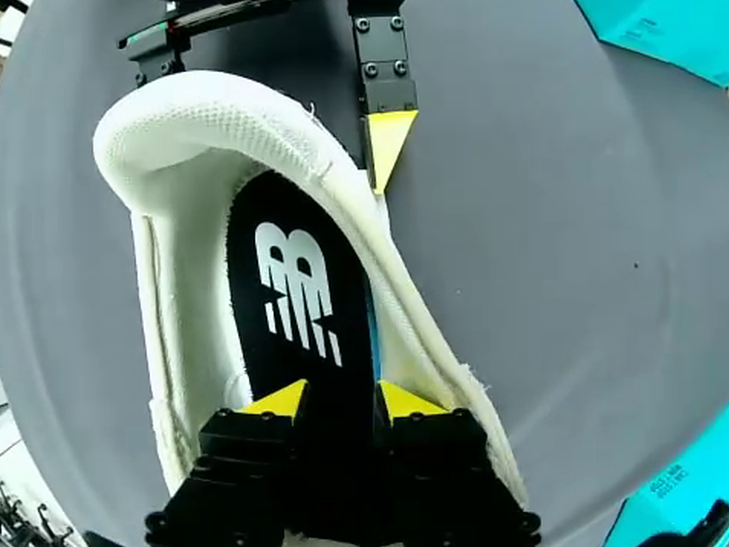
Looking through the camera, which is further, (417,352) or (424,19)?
(424,19)

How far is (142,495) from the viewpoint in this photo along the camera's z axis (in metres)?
0.171

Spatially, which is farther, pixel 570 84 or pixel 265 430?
pixel 570 84

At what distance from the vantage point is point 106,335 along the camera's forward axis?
16.2cm

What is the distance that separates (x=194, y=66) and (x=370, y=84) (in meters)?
0.129

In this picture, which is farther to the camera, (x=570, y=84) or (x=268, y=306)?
(x=570, y=84)

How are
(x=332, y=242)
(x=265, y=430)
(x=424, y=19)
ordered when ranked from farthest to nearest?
(x=424, y=19)
(x=332, y=242)
(x=265, y=430)

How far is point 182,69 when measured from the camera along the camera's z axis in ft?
0.360

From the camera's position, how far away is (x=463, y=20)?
0.150m

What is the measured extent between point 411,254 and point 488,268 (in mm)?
42

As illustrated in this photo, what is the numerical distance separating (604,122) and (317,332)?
0.222m

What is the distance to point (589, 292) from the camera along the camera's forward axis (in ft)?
0.531

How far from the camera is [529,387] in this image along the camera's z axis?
0.542 ft

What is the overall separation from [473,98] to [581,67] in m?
0.103

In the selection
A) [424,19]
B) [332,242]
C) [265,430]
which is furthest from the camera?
[424,19]

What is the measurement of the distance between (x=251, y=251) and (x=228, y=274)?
0.045ft

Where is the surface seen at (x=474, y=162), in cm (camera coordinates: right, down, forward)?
(5.9, -5.8, 15.7)

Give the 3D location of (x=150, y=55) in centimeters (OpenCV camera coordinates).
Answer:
(-9.3, -9.6, 9.3)

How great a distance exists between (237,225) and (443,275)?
4.01 inches

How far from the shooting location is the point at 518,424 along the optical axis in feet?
0.547

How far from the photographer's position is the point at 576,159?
0.156 meters

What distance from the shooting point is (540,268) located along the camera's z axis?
161mm

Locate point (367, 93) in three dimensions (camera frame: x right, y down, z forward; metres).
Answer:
(0.002, -0.070, 0.111)
